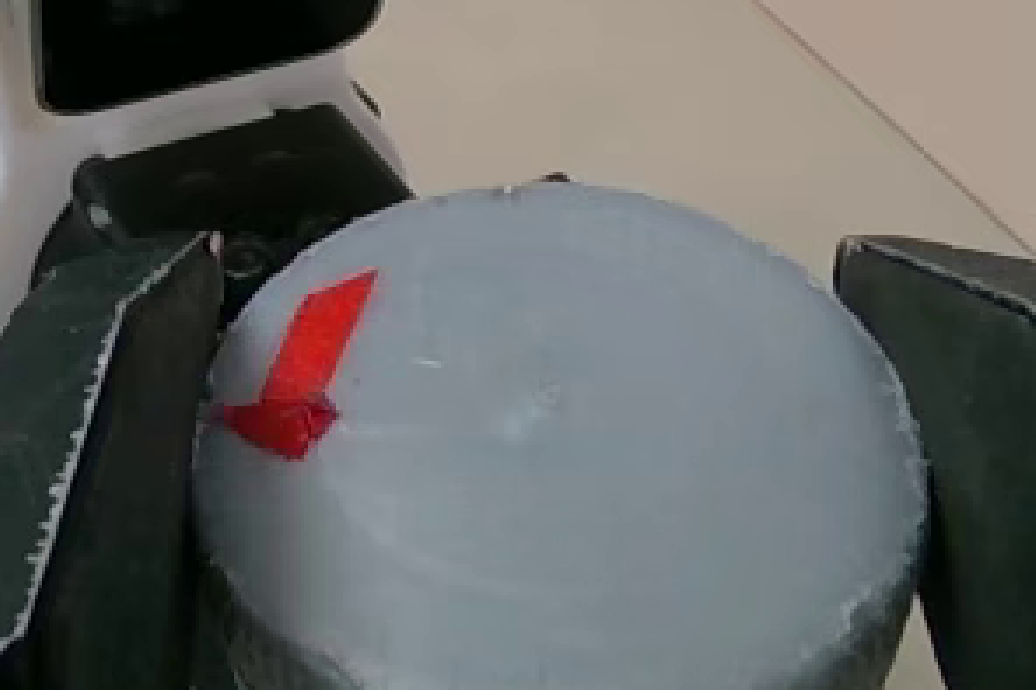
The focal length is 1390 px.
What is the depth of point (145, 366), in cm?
8.0
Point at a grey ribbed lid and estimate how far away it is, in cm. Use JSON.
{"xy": [575, 590], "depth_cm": 7.8}
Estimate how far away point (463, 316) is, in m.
0.094
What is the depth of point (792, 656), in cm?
7.6
